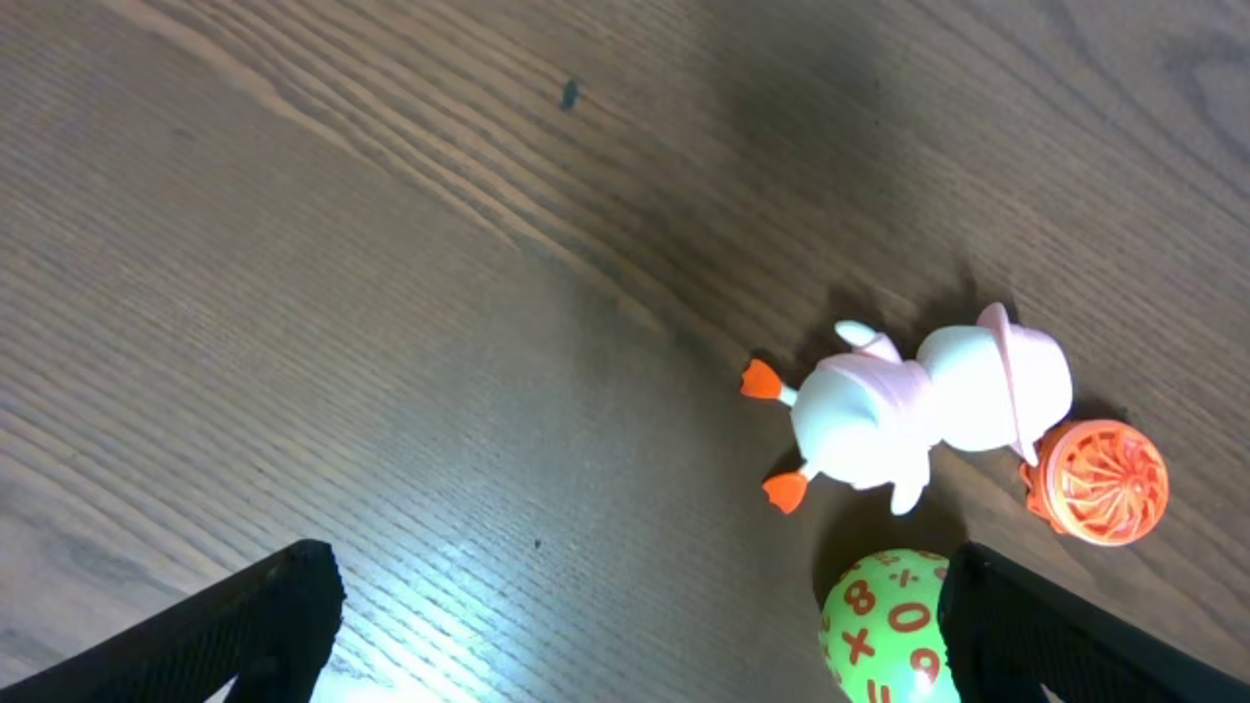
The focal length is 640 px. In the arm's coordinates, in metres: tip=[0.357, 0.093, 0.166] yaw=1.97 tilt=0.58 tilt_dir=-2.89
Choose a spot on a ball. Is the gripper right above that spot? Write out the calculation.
Ball: pixel (883, 645)
Spot straight below the gripper: (585, 478)
Offset right in the image: about 0.102 m
Offset up in the image: about -0.053 m
Image right, in the arm's axes = (cos(yaw), sin(yaw)) = (cos(1.97), sin(1.97)) = (-0.389, 0.921)
Image up, in the arm's axes = (-sin(yaw), cos(yaw)) = (-0.921, -0.389)
Move = offset right * image right + offset up * image up = 0.102 * (-0.389, 0.921) + (-0.053) * (-0.921, -0.389) = (0.009, 0.115) m
Target = tip + move = (0.357, 0.093) + (0.009, 0.115) = (0.366, 0.208) m
Distance to move = sqrt(0.009^2 + 0.115^2) = 0.115 m
Lined up (within 0.02 m)? 0.115 >= 0.02, so no
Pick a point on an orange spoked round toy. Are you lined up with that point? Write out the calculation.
Orange spoked round toy: pixel (1096, 481)
Spot straight below the gripper: (585, 478)
Offset right in the image: about 0.211 m
Offset up in the image: about 0.001 m
Image right, in the arm's axes = (cos(yaw), sin(yaw)) = (cos(1.97), sin(1.97)) = (-0.389, 0.921)
Image up, in the arm's axes = (-sin(yaw), cos(yaw)) = (-0.921, -0.389)
Move = offset right * image right + offset up * image up = 0.211 * (-0.389, 0.921) + 0.001 * (-0.921, -0.389) = (-0.083, 0.194) m
Target = tip + move = (0.357, 0.093) + (-0.083, 0.194) = (0.274, 0.287) m
Distance to move = sqrt((-0.083)^2 + 0.194^2) = 0.211 m
Lined up (within 0.02 m)? 0.211 >= 0.02, so no
